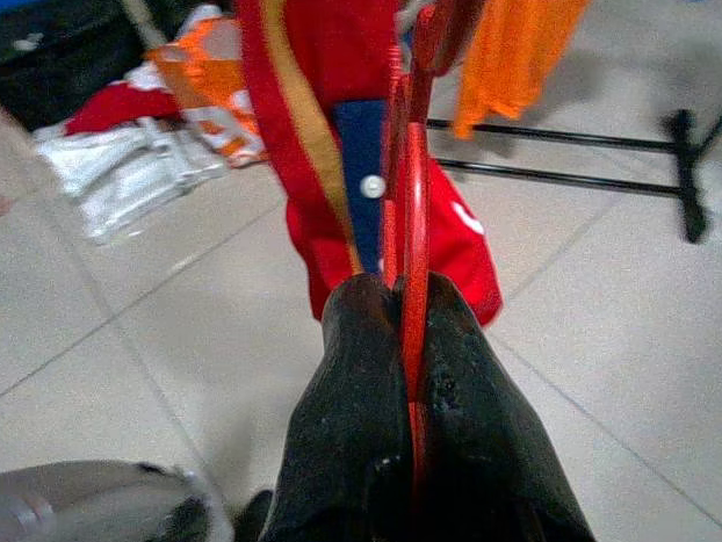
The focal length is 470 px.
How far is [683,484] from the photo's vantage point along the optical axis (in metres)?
0.703

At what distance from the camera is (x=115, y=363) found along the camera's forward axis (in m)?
0.951

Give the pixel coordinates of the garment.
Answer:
[326,99]

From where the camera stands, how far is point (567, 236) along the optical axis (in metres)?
0.943

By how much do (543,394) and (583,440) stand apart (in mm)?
90

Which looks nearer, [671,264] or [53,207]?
[671,264]

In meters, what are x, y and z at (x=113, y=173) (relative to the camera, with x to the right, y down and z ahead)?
(-0.644, -0.253, 1.210)

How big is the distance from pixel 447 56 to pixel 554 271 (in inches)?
35.81

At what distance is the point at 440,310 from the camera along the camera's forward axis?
73 millimetres

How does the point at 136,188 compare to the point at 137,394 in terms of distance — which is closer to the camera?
the point at 137,394

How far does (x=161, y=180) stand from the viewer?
117.6cm

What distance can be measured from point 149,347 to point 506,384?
1013 millimetres

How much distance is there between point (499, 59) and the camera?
858mm

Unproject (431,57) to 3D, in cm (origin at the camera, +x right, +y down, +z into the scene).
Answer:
(1.2, -3.6, 7.8)

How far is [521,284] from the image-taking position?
906 mm

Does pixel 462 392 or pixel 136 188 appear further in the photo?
pixel 136 188

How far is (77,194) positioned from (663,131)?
1400mm

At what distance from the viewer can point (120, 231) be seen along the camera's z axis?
1150 millimetres
